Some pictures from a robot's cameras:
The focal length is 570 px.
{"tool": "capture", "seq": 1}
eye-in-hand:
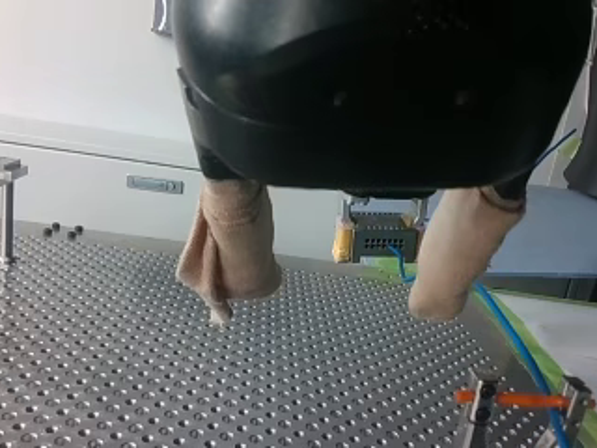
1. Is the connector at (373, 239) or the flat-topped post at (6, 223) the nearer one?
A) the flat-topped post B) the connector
B
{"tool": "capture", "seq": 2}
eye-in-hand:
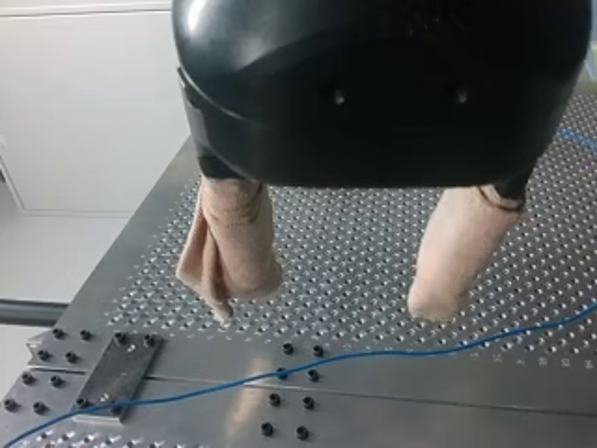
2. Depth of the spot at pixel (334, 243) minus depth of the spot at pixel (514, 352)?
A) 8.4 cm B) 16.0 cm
B
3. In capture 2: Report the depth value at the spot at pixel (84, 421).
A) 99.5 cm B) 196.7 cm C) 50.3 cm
C
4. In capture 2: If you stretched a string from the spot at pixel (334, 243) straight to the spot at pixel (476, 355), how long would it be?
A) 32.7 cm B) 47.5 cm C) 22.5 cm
C
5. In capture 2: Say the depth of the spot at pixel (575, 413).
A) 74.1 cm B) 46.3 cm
B
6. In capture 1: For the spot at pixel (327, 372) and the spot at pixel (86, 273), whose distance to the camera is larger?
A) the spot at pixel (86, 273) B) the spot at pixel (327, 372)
A
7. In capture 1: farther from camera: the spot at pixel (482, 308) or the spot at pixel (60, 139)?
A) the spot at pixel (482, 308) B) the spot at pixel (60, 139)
B
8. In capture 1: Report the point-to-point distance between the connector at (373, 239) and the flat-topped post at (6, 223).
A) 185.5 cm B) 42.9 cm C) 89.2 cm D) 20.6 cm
B
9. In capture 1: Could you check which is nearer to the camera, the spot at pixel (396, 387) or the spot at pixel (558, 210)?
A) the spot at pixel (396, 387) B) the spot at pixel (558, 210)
A
